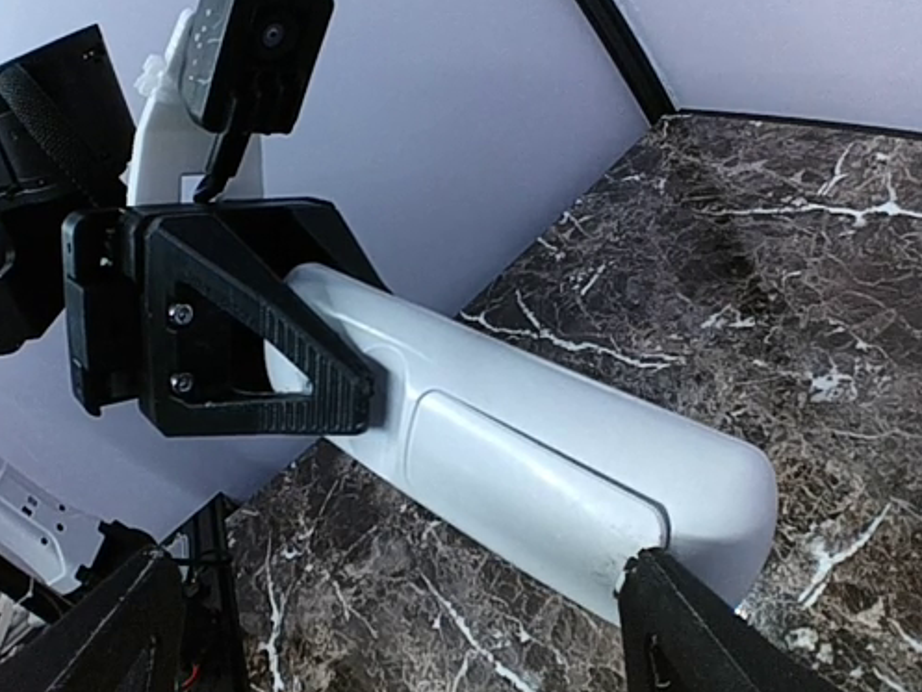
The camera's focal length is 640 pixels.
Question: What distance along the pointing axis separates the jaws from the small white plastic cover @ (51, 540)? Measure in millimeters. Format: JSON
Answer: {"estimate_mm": 214}

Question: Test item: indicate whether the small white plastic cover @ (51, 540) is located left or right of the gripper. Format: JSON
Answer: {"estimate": "left"}

